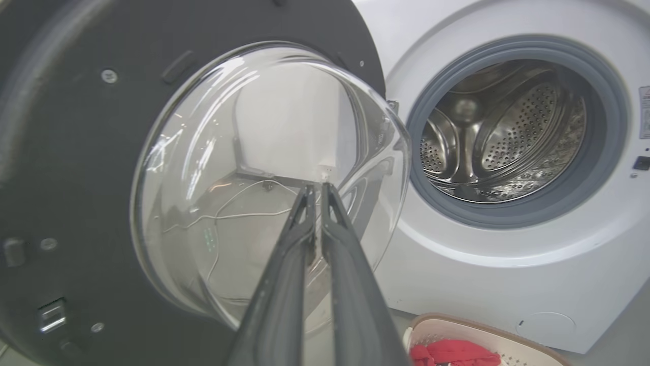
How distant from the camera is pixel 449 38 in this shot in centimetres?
39.3

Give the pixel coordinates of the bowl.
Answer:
(264, 168)

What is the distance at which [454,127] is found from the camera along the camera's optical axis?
30.87 inches

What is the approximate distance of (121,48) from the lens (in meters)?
0.14

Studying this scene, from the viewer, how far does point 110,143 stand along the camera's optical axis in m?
0.14

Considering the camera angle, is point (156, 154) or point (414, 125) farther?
point (414, 125)

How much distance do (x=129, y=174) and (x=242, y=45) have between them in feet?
0.40

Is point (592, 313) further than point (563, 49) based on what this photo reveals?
Yes

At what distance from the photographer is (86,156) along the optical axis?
0.14 metres

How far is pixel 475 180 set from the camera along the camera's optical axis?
83.0 cm

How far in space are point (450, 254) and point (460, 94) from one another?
47.2 centimetres

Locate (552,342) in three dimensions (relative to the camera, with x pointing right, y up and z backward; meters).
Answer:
(0.533, -0.387, -0.540)

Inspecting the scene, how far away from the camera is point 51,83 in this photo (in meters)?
0.12

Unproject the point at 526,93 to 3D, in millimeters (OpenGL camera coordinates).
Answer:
(571, 231, -675)

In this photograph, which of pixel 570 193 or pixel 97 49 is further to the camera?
pixel 570 193

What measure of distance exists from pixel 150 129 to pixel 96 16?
6.5cm

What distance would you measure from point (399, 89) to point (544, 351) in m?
0.55

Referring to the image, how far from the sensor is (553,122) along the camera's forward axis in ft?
2.18
